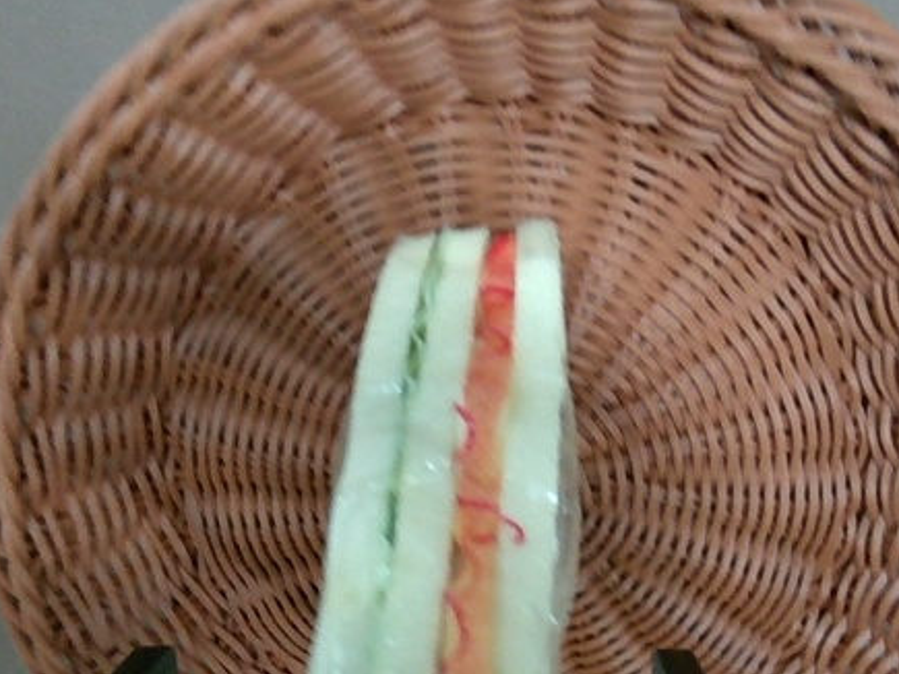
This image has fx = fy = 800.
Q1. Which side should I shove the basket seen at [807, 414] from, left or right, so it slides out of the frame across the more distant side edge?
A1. right

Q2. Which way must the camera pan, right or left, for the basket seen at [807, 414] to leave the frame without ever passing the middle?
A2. left

